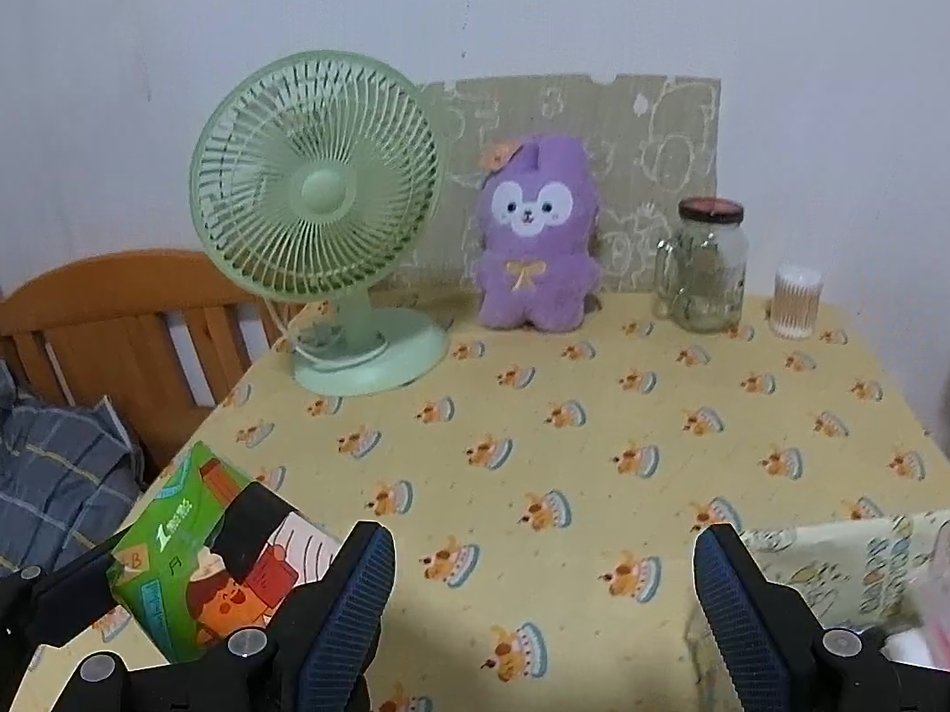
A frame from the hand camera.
Side to side, the width of the purple plush toy is about 0.123 metres.
When the yellow tablecloth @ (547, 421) and the small cotton-swab pot are compared by distance to the camera, the closer is the yellow tablecloth.
Between the purple plush toy @ (539, 248) and the green desk fan @ (318, 225), the distance is 0.249 metres.
The purple plush toy lies at roughly 0.569 metres from the camera.
